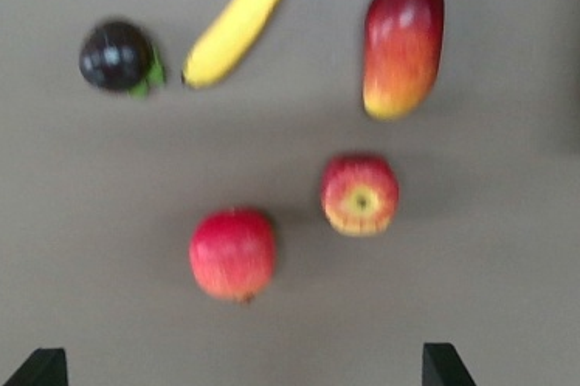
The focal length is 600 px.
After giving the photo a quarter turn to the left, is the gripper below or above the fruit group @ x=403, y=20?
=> below
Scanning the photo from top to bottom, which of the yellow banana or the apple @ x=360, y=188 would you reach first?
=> the yellow banana
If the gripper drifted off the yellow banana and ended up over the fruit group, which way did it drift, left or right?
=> right
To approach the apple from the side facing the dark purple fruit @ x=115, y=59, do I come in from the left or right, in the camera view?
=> left
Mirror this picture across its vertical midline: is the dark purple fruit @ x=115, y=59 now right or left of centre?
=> right
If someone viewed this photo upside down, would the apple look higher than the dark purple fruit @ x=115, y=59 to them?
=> yes
